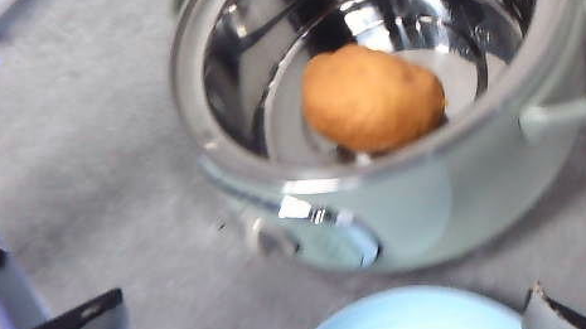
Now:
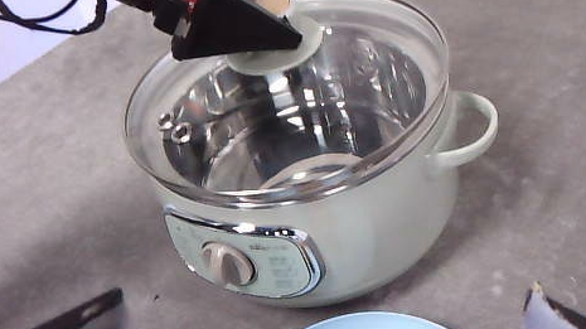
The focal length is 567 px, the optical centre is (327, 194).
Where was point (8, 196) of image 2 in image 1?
[90, 90]
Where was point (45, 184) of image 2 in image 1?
[123, 78]
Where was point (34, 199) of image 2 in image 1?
[113, 96]
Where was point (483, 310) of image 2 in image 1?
out of view
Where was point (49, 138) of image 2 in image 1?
[127, 19]
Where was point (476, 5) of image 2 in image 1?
out of view
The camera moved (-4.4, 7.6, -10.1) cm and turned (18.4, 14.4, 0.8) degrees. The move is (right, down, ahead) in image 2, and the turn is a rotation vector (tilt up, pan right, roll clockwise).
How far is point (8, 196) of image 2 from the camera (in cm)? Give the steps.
In image 1: (90, 90)
Lens distortion: small
With the camera's turn undone = (90, 90) rotated by (-18.4, -14.4, -0.8) degrees = (-100, 278)
Shift in x = -100 − 8 = -108 px
Pixels from centre = -100 − 327 = -427 px
Depth = (focal length × move right − pixels from centre × move ahead) / shift = (567 × (-4.4) − (-427) × (-10.1)) / (-108) = (-2494.8 − 4312.7) / (-108) = -6807.5 / (-108) = 63.0 cm
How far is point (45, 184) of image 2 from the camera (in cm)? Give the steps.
In image 1: (123, 78)
Lens distortion: small
With the camera's turn undone = (123, 78) rotated by (-18.4, -14.4, -0.8) degrees = (-55, 264)
Shift in x = -55 − 45 = -100 px
Pixels from centre = -55 − 327 = -382 px
Depth = (focal length × move right − pixels from centre × move ahead) / shift = (567 × (-4.4) − (-382) × (-10.1)) / (-100) = (-2494.8 − 3858.2) / (-100) = -6353 / (-100) = 63.5 cm
